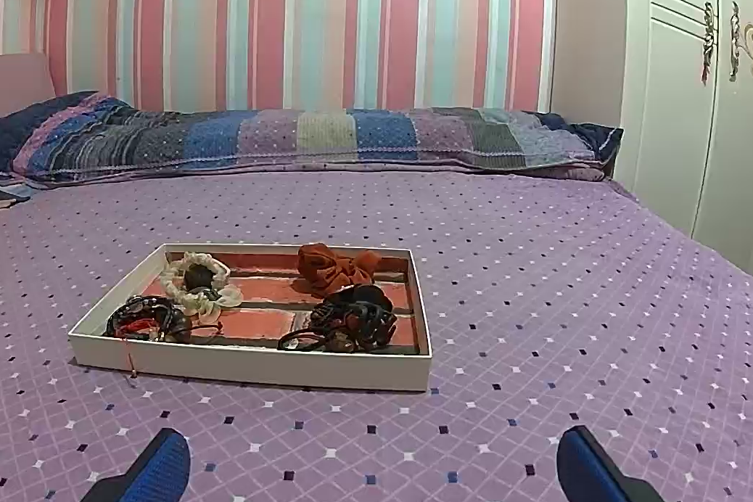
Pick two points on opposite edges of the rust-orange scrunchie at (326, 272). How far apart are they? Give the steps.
Physical size: about 8.7 cm
Opposite edges: (298, 266), (372, 278)
Size in pixels = sqrt((372 - 298)^2 + (278 - 266)^2) = 75 px
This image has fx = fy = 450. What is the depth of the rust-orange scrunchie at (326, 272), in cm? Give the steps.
Distance = focal length * physical size / size in pixels = 450 * 8.7 / 75 = 52.2 cm
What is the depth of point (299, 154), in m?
1.153
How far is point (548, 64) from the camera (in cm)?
159.6
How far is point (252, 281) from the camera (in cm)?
53.9
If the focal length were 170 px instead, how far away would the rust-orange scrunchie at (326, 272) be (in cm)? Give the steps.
Distance = focal length * physical size / size in pixels = 170 * 8.7 / 75 = 19.7 cm
